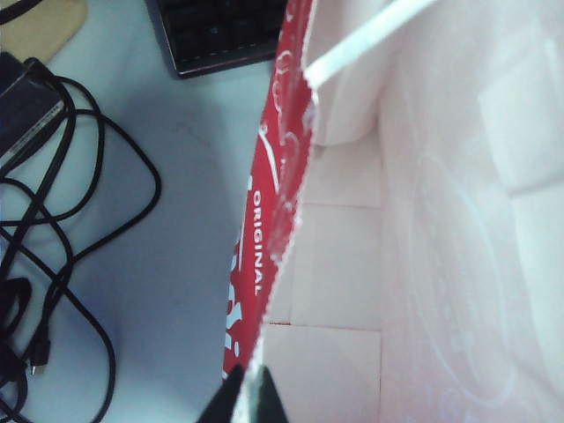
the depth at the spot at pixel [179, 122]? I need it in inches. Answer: 13.4 inches
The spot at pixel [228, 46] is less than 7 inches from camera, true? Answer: Nope
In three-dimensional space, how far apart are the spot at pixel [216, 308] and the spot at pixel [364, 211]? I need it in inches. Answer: 5.5 inches
